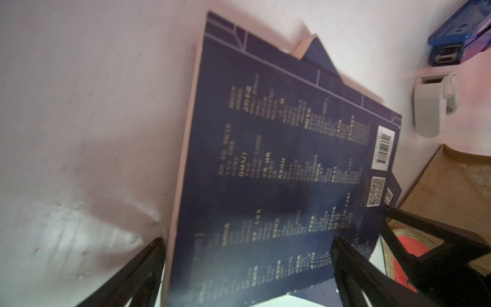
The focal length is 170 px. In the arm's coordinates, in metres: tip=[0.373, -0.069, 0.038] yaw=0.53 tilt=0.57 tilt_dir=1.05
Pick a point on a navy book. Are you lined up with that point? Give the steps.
Navy book: at (289, 147)
Going straight down, the gripper lands at: (245, 246)
Error right in the image ≈ 0.029 m
Error up in the image ≈ 0.050 m
Image right, in the arm's axes = (cos(yaw), sin(yaw)) = (cos(0.53), sin(0.53)) = (0.863, 0.506)
Image up, in the arm's axes = (-sin(yaw), cos(yaw)) = (-0.506, 0.863)
Move = error right × image right + error up × image up = 0.029 × (0.863, 0.506) + 0.050 × (-0.506, 0.863) = (0.000, 0.058) m
New position = tip + move = (0.373, -0.069) + (0.000, 0.058) = (0.373, -0.011) m
Distance to move = √(0.000² + 0.058²) = 0.058 m
Lined up (within 0.02 m)? 0.058 ≥ 0.02, so no
